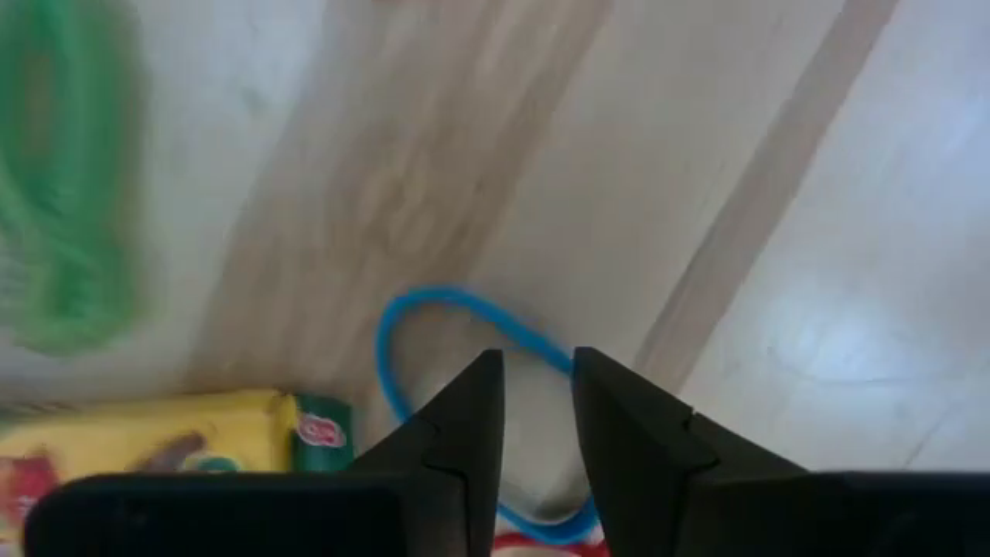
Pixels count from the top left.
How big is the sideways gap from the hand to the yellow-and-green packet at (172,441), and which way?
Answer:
left: 7.5 centimetres
